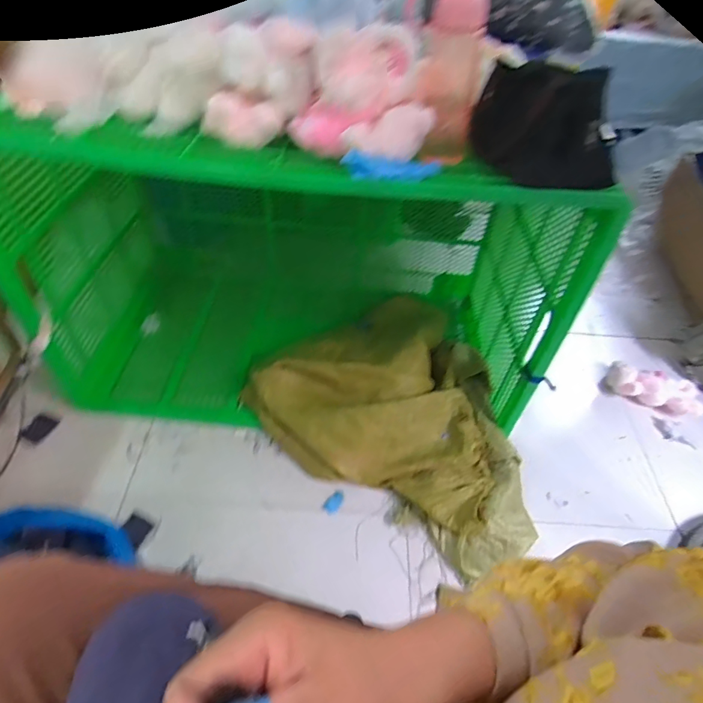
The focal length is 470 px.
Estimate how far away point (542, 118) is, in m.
0.655
